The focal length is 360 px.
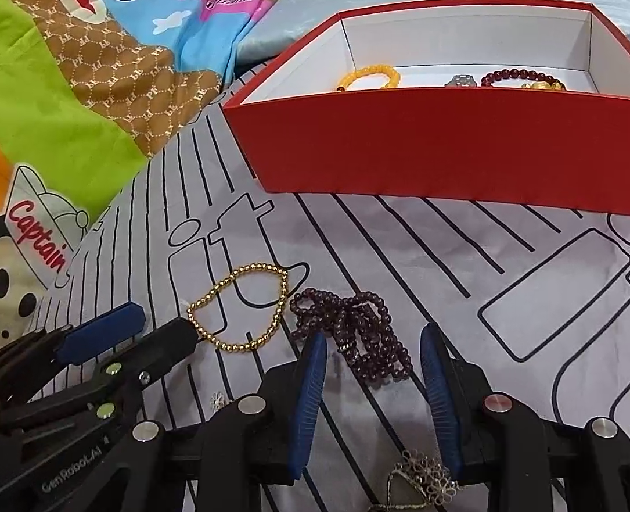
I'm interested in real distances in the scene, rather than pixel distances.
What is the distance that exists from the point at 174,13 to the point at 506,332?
0.613m

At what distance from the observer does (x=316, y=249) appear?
18.7 centimetres

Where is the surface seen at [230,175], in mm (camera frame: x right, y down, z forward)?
(-66, -61, 268)

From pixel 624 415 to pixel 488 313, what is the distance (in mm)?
72

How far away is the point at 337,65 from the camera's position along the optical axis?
291 millimetres

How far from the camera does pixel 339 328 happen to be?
146mm

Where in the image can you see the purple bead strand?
[356,334]

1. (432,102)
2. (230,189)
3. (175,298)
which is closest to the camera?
(432,102)

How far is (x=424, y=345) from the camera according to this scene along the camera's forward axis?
109 mm

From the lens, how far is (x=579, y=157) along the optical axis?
4.70 inches

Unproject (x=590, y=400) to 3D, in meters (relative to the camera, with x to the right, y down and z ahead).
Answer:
(0.097, 0.054, 0.094)

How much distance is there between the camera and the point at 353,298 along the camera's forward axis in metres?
0.151

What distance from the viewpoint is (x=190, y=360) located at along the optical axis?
6.79 inches

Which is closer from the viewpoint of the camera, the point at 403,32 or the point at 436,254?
the point at 436,254

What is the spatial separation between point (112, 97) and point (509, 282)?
47.8 cm

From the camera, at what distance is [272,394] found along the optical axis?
8.8cm

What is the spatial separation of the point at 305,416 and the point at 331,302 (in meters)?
0.074

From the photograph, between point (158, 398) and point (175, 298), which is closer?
point (158, 398)
